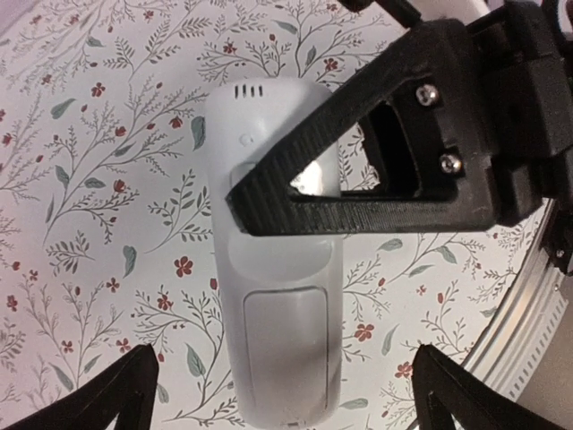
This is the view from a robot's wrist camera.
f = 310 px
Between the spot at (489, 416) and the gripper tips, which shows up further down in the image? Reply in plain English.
The spot at (489, 416) is further down in the image.

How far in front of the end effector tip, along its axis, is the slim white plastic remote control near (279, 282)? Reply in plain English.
Along where the gripper points, the separation between its tips and the slim white plastic remote control near (279, 282) is 0.014 m.

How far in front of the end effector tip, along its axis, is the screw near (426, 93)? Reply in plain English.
Along where the gripper points, the separation between its tips and the screw near (426, 93) is 0.020 m.

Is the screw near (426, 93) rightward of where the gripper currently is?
Yep

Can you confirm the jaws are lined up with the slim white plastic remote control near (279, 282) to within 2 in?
Yep

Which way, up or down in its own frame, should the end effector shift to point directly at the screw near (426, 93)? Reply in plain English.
In the gripper's frame, pointing straight at the screw near (426, 93) requires the gripper to move up.

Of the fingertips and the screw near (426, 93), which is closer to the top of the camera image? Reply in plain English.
The screw near (426, 93) is nearer the top of the camera image than the fingertips.

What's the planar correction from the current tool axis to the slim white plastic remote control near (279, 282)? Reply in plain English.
To line the gripper up with the slim white plastic remote control near (279, 282) in its own frame, it should move 0.002 m to the left and 0.027 m up.

